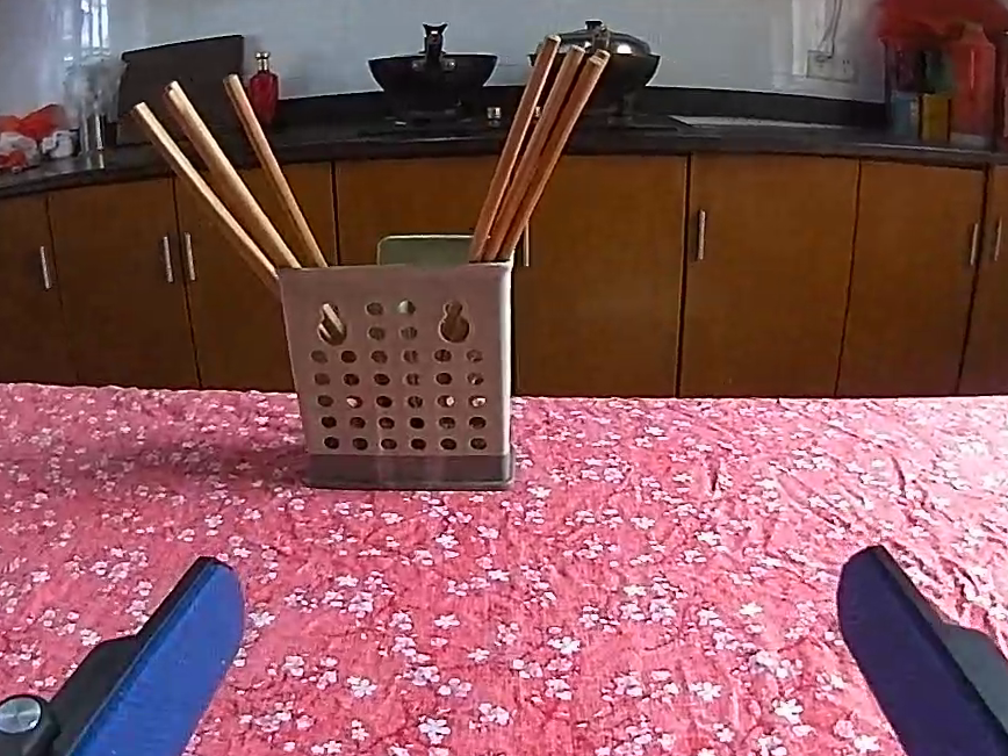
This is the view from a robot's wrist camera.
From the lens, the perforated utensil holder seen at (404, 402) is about 16.2 inches away.
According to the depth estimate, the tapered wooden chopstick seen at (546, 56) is 12.0 inches from the camera.
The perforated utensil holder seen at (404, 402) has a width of 5.0 inches.
